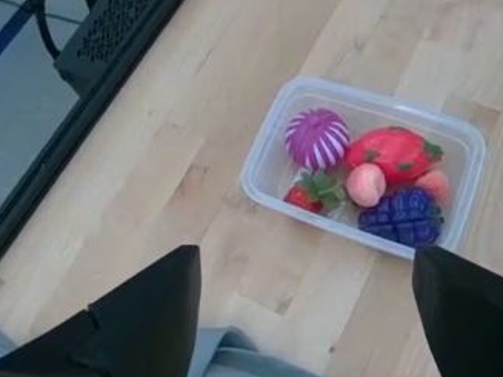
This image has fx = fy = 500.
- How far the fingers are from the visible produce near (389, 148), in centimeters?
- approx. 30.3 centimeters
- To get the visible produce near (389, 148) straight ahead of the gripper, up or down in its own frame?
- down
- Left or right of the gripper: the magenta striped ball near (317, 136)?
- right
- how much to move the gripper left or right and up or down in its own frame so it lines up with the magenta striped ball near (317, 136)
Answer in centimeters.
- 3.2 centimeters right, 4.8 centimeters down
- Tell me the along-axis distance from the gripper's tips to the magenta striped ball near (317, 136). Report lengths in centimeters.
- approx. 30.6 centimeters
